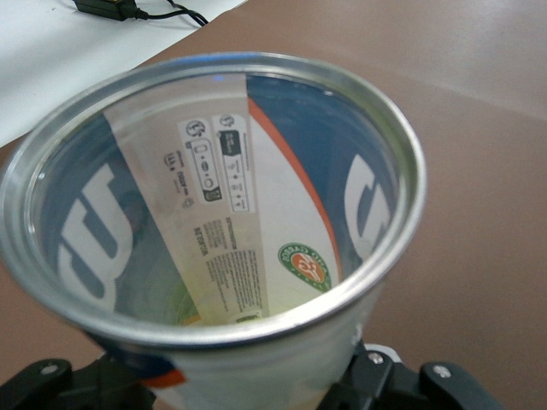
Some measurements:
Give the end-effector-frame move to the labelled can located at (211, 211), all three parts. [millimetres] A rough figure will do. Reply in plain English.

22 mm to the left, 60 mm up and 8 mm forward in the hand's frame.

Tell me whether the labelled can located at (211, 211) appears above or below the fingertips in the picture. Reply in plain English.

The labelled can located at (211, 211) appears above the fingertips in the picture.

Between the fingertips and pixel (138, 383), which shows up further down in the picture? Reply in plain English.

In the picture, pixel (138, 383) appears further down.

